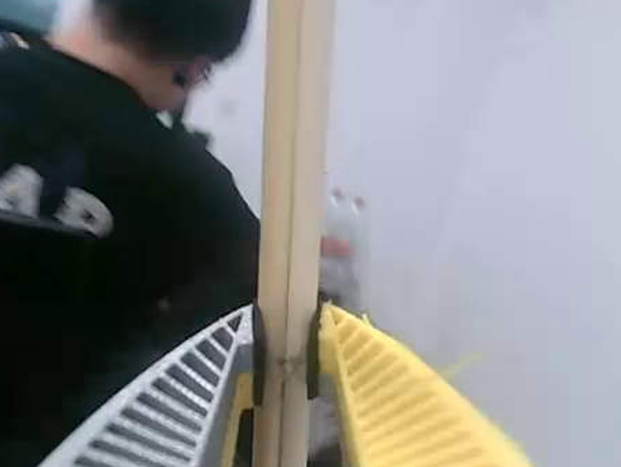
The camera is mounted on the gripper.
- further back: the surface at (609, 199) or the surface at (360, 62): surface at (360, 62)
- range to the surface at (581, 181) (m): 0.78
- distance the surface at (609, 199) to the surface at (607, 368) (m): 0.20
